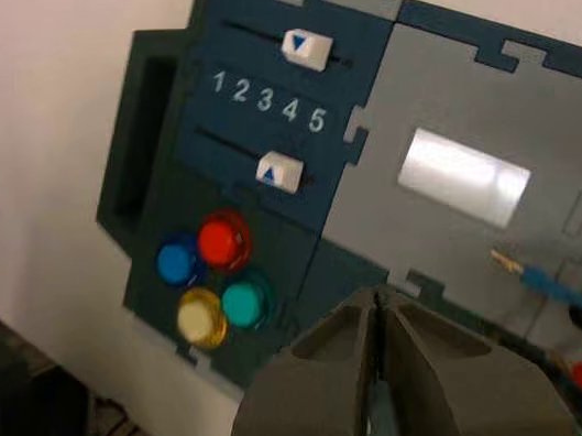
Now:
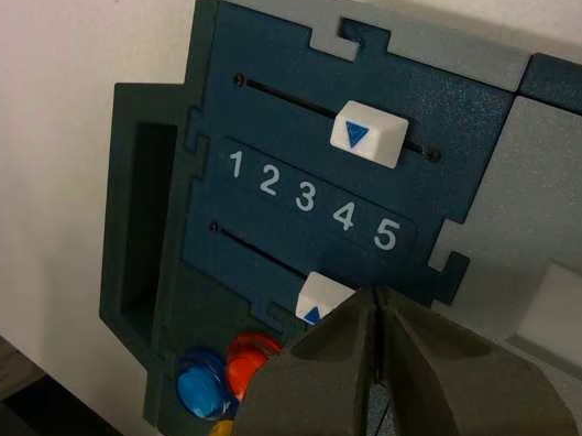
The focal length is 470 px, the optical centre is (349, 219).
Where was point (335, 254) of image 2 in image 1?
[283, 139]
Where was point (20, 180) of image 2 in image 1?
[19, 148]
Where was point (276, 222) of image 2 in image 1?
[244, 121]
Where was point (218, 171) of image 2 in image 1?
[205, 88]
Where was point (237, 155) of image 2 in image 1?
[220, 75]
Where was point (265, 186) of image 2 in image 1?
[238, 95]
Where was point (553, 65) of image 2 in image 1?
[416, 4]
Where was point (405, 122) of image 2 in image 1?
[330, 40]
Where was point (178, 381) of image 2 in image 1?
[158, 258]
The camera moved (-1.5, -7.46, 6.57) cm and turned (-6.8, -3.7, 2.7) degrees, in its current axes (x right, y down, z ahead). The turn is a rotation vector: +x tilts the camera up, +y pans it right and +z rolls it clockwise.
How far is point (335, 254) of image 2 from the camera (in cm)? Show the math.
Same point in image 1: (283, 139)
Lens distortion: small
Corrected for the turn = (283, 139) rotated by (6.8, 3.7, -2.7) degrees = (307, 84)
Parallax in y = 84 − 254 = -170 px
Pixels from centre = 84 − 219 = -135 px
Depth = (focal length × move down − pixels from centre × move ahead) ÷ parallax = (470 × (-7.46) − (-135) × 6.57) ÷ (-170) = (-3506.2 − (-886.95)) ÷ (-170) = -2619.25 ÷ (-170) = 15.4 cm
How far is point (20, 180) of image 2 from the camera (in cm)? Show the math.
Same point in image 1: (19, 148)
Lens distortion: small
Corrected for the turn = (19, 148) rotated by (6.8, 3.7, -2.7) degrees = (51, 109)
Parallax in y = 109 − 180 = -71 px
Pixels from centre = 109 − 219 = -110 px
Depth = (focal length × move down − pixels from centre × move ahead) ÷ parallax = (470 × (-7.46) − (-110) × 6.57) ÷ (-71) = (-3506.2 − (-722.7)) ÷ (-71) = -2783.5 ÷ (-71) = 39.2 cm
